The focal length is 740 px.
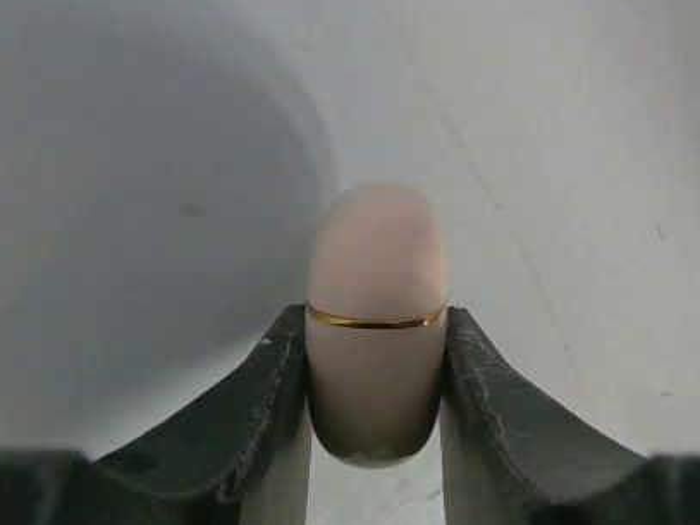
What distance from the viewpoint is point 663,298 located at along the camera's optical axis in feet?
0.88

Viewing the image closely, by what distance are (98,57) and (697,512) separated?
0.388ft

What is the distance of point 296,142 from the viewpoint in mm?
153

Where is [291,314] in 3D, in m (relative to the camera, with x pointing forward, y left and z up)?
(0.141, 0.011, -0.010)

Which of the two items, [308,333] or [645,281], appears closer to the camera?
[308,333]

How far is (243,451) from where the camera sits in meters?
0.08

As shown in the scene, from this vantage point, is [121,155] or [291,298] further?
[291,298]

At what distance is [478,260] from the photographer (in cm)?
19.5

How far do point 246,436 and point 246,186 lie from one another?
7.1cm

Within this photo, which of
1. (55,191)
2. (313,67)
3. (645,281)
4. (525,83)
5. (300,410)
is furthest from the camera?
(645,281)

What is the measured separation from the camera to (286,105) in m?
0.15

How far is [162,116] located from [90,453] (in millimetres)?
60

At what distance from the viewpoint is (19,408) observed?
123mm

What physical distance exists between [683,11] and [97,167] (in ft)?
0.73

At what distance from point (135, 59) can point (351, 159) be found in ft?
0.17

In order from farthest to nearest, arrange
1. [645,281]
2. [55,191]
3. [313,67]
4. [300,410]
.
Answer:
[645,281], [313,67], [55,191], [300,410]

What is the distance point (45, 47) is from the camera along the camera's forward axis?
0.12m

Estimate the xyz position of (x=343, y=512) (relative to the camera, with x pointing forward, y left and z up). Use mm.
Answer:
(172, 1, -57)

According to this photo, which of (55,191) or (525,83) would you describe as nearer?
(55,191)

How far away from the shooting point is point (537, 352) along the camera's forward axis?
0.712 feet

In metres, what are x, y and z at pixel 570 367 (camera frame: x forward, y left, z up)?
(0.229, -0.069, -0.033)

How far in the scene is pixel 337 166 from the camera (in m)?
0.16
